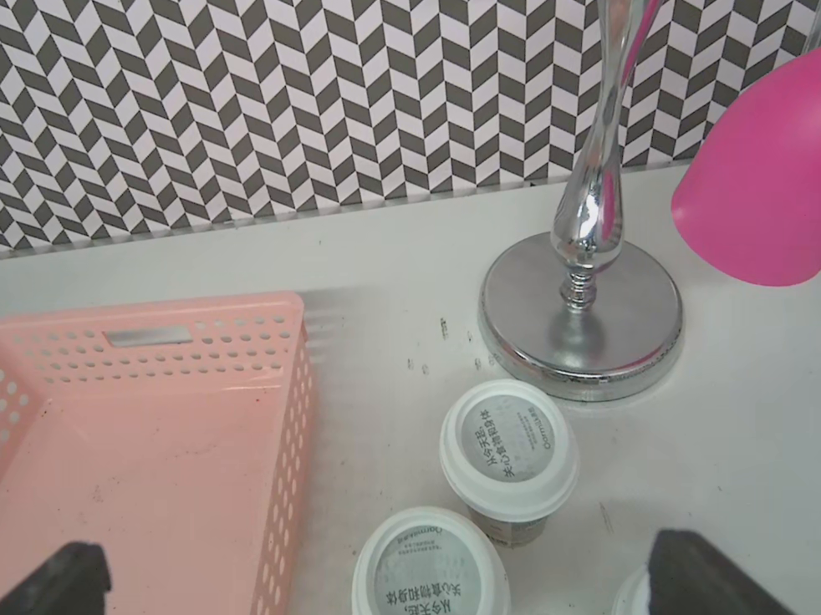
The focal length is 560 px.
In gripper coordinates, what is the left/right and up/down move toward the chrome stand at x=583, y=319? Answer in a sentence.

The alignment correction needed for the chrome stand at x=583, y=319 in the gripper frame is 17.3 cm to the right and 14.6 cm down.

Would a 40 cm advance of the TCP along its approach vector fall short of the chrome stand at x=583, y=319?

no

